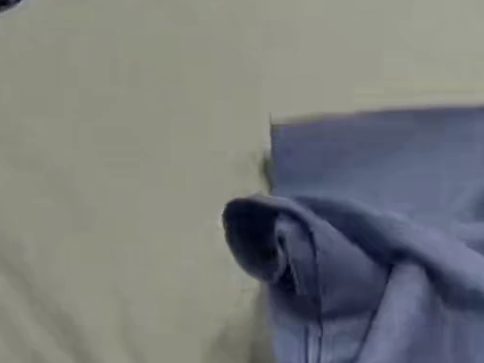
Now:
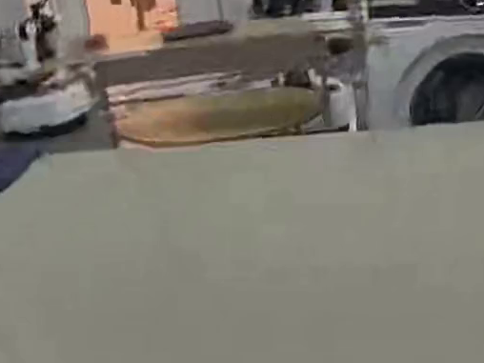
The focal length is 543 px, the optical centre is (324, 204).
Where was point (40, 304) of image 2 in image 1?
[61, 115]
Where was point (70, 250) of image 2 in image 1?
[95, 53]
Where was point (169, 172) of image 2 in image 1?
out of view
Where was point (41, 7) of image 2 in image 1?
out of view
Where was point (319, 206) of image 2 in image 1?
out of view
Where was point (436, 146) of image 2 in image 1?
out of view
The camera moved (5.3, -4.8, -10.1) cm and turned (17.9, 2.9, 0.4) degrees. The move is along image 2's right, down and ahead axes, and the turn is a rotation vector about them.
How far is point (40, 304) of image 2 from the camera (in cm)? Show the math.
Same point in image 1: (61, 115)
Lens distortion: too large to triangulate
Depth ≈ 53.1 cm
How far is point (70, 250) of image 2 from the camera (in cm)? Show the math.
Same point in image 1: (95, 53)
Lens distortion: too large to triangulate
Depth ≈ 64.6 cm
